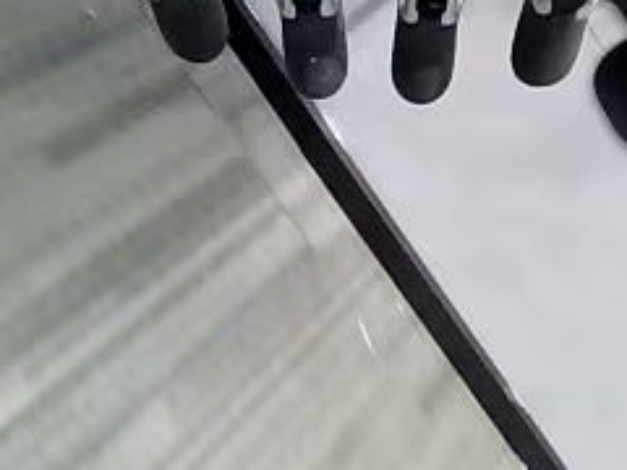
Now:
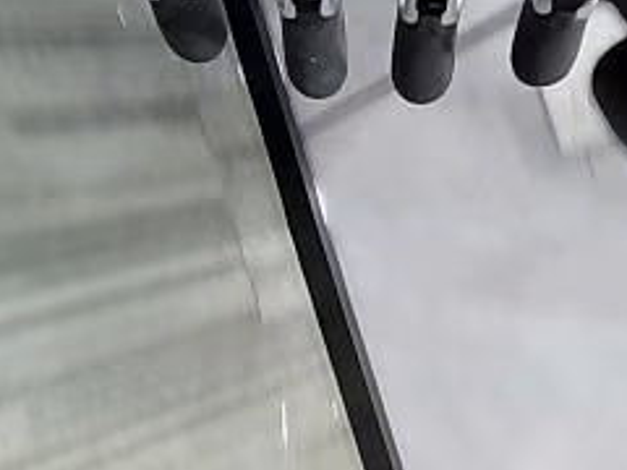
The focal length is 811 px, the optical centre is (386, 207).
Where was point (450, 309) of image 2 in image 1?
[489, 198]
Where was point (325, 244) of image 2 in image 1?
[350, 167]
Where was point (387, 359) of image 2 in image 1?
[439, 253]
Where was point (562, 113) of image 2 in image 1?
hidden
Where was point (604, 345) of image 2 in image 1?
out of view
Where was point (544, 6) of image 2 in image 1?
on the gripper
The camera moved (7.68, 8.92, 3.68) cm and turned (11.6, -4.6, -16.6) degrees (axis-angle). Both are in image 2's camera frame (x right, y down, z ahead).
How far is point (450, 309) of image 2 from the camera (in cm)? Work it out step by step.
Same point in image 1: (489, 198)
Lens distortion: small
With the camera's turn undone = (489, 198) rotated by (-11.6, 4.6, 16.6) degrees = (532, 404)
Shift in y = 404 − 309 = 95 px
Pixels from centre = 404 − 207 = 197 px
Depth = (focal length × move down − pixels from centre × move ahead) ÷ shift = (811 × 8.92 − 197 × 3.68) ÷ 95 = (7234.12 − 724.96) ÷ 95 = 6509.16 ÷ 95 = 68.5 cm
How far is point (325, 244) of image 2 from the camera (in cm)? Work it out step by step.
Same point in image 1: (350, 167)
Lens distortion: small
With the camera's turn undone = (350, 167) rotated by (-11.6, 4.6, 16.6) degrees = (404, 331)
Shift in y = 331 − 244 = 87 px
Pixels from centre = 331 − 207 = 124 px
Depth = (focal length × move down − pixels from centre × move ahead) ÷ shift = (811 × 8.92 − 124 × 3.68) ÷ 87 = (7234.12 − 456.32) ÷ 87 = 6777.8 ÷ 87 = 77.9 cm
